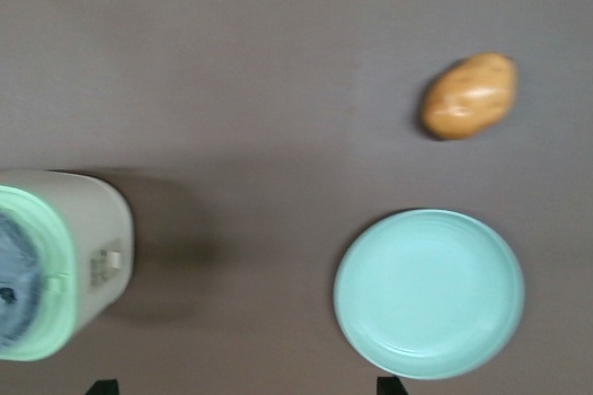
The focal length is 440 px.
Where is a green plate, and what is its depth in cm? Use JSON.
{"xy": [428, 293], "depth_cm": 49.1}
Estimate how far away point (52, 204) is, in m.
0.366
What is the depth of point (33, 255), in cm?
35.0
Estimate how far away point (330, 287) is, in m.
0.513
